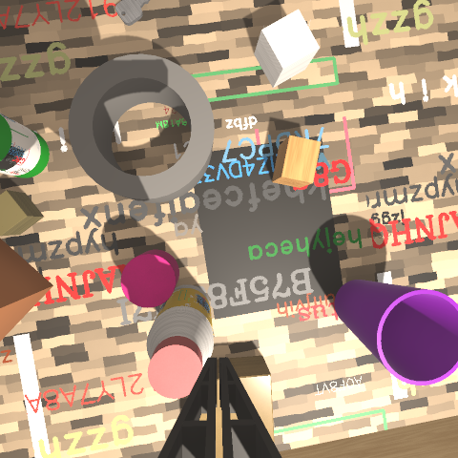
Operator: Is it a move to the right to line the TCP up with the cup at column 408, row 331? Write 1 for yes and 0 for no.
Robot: 1
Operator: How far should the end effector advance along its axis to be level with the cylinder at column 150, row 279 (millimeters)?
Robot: 113 millimeters
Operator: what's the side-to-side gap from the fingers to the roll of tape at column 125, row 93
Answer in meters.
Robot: 0.077 meters to the left
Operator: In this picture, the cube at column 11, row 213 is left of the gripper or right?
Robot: Left
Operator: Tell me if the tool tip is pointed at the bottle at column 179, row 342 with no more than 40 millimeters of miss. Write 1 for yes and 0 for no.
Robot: 1
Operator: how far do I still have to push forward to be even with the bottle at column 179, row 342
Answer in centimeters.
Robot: 3.6 centimeters
